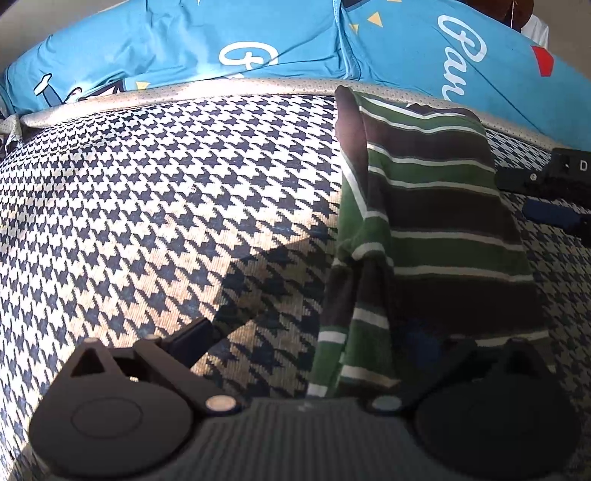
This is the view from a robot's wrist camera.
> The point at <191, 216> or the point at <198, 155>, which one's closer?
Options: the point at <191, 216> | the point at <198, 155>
the point at <191, 216>
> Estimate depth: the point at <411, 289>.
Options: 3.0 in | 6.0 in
6.0 in
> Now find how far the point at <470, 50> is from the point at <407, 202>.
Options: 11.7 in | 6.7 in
11.7 in
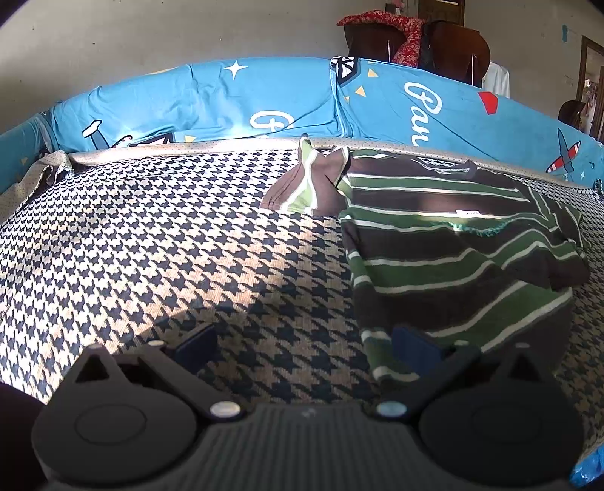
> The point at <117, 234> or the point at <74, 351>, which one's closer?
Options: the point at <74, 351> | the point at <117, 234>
the point at <74, 351>
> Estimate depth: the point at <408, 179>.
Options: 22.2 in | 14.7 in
14.7 in
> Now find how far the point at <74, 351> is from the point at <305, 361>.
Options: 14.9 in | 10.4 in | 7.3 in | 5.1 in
7.3 in
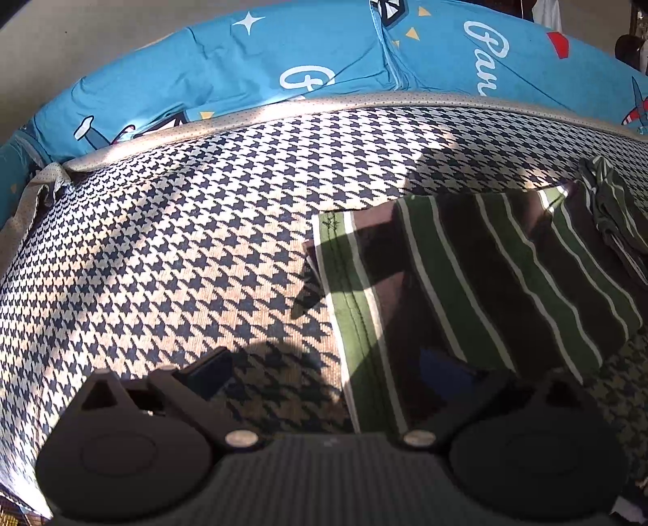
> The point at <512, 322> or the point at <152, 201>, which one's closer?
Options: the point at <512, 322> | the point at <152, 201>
the point at <512, 322>
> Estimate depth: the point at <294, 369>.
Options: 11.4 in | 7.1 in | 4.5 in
7.1 in
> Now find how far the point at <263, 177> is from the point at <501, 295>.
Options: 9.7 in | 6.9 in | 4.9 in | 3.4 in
9.7 in
